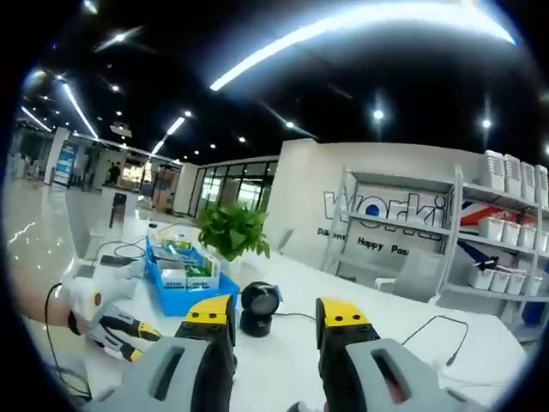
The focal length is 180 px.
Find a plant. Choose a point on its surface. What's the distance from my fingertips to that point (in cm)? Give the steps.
Where the fingertips would meet: pixel (297, 286), depth ≈ 12.8 cm
Plant: pixel (232, 229), depth ≈ 71.0 cm
Ahead = object depth - fingertip depth = 71.0 - 12.8 = 58.2 cm
Right of the fingertips ≈ -21.3 cm
Down from the fingertips ≈ 1.5 cm
Distance = √(ahead² + right² + down²) = √(58.2² + (-21.3)² + 1.5²) = 62.0 cm
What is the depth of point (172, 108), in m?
3.061
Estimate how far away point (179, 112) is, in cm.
321.0
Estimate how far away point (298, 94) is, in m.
2.411
